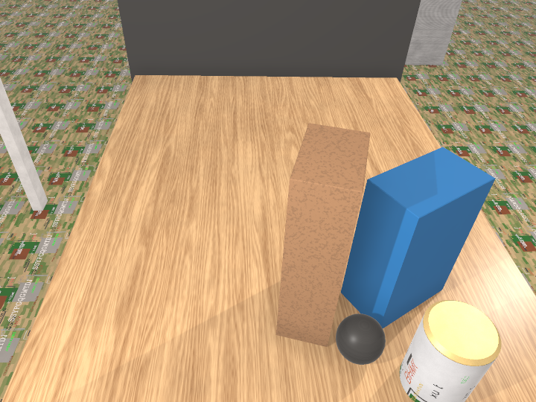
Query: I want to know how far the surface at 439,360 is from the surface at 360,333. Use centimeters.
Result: around 9 cm
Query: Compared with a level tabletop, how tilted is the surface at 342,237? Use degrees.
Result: around 90 deg
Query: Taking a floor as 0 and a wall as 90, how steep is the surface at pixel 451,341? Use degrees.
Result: around 0 deg
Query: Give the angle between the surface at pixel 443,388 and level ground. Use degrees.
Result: around 90 deg
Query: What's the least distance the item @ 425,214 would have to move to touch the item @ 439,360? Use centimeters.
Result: around 4 cm
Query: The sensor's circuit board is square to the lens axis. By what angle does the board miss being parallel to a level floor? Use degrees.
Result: around 49 deg
